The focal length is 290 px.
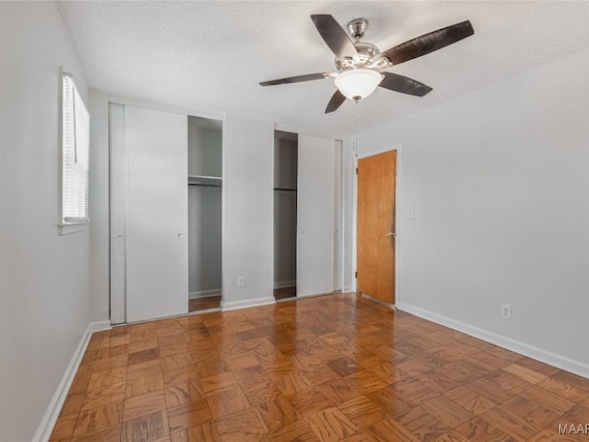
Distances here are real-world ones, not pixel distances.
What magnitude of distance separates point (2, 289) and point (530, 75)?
142 inches

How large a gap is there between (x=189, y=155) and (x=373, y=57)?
111 inches

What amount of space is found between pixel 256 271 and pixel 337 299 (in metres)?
1.22

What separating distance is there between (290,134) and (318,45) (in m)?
2.18

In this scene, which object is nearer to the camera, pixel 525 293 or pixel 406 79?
pixel 406 79

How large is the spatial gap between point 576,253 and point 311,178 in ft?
9.42

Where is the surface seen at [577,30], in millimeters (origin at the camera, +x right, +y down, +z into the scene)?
(1841, -1241, 1901)

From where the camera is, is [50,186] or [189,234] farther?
[189,234]

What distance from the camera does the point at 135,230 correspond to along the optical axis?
3.10 meters

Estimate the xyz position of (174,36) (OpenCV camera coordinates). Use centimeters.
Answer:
(-81, -125, 197)

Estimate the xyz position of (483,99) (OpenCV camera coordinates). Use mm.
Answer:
(1777, -1137, 2737)

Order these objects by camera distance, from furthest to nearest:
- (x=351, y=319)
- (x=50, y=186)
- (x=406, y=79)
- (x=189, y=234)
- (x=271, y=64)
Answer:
(x=189, y=234) > (x=351, y=319) > (x=271, y=64) > (x=406, y=79) > (x=50, y=186)

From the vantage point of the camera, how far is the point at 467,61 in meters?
2.28

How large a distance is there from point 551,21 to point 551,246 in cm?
158

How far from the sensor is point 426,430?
5.21ft

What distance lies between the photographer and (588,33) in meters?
1.94

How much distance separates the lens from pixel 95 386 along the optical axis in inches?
77.6

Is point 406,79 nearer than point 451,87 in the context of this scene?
Yes

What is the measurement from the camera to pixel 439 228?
3.16 meters

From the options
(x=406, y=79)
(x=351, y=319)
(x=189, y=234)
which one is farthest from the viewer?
(x=189, y=234)

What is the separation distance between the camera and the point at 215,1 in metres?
1.65

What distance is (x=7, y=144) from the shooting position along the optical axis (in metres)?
1.11

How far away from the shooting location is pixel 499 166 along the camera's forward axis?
2626mm
